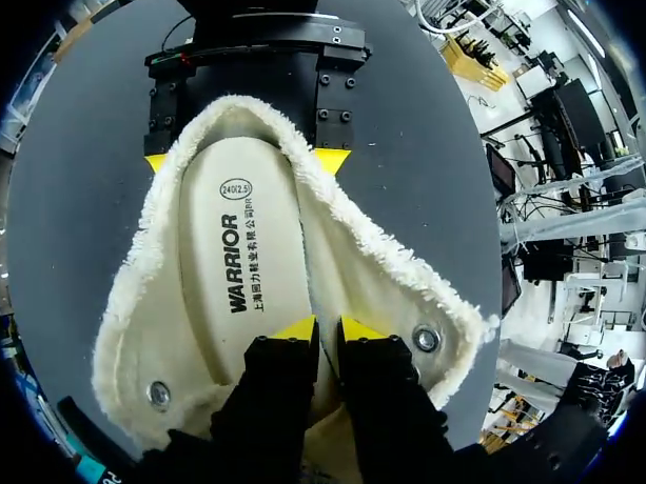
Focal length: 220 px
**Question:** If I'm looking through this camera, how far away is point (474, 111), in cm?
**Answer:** 127.4

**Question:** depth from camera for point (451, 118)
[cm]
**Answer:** 17.9

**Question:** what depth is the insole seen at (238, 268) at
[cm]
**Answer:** 10.2

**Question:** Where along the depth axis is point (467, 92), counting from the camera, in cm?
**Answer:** 127.9

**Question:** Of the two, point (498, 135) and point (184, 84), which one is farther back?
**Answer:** point (498, 135)

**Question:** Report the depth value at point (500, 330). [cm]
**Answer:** 18.5

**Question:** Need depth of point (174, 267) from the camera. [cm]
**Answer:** 8.3

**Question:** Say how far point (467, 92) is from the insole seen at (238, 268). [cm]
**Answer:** 216.5

